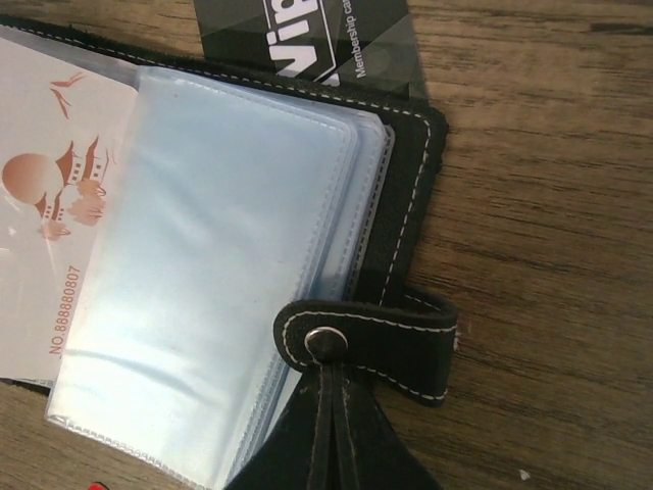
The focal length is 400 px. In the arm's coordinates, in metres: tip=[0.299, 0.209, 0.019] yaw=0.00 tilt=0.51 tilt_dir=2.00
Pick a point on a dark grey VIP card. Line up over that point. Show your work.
Dark grey VIP card: at (322, 41)
Where the gripper would land: (336, 380)
Error right in the picture ≈ -0.002 m
Error up in the picture ≈ 0.086 m
Picture right, in the arm's axes = (cos(yaw), sin(yaw)) = (cos(0.00), sin(0.00)) = (1.000, 0.000)
Picture up, in the arm's axes = (-sin(yaw), cos(yaw)) = (0.000, 1.000)
Move = error right × picture right + error up × picture up = -0.002 × (1.000, 0.000) + 0.086 × (0.000, 1.000) = (-0.002, 0.086) m
Goal = tip + move = (0.299, 0.209) + (-0.002, 0.086) = (0.297, 0.295) m
Distance to move = √((-0.002)² + 0.086²) = 0.086 m
Already lined up (within 0.02 m)? 0.086 ≥ 0.02, so no
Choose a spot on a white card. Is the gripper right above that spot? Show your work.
White card: at (64, 114)
Where the gripper would land: (336, 380)
Error right in the picture ≈ -0.069 m
Error up in the picture ≈ 0.069 m
Picture right, in the arm's axes = (cos(yaw), sin(yaw)) = (cos(0.00), sin(0.00)) = (1.000, 0.000)
Picture up, in the arm's axes = (-sin(yaw), cos(yaw)) = (0.000, 1.000)
Move = error right × picture right + error up × picture up = -0.069 × (1.000, 0.000) + 0.069 × (0.000, 1.000) = (-0.069, 0.069) m
Goal = tip + move = (0.299, 0.209) + (-0.069, 0.069) = (0.230, 0.278) m
Distance to move = √((-0.069)² + 0.069²) = 0.098 m
Lined up (within 0.02 m)? 0.098 ≥ 0.02, so no
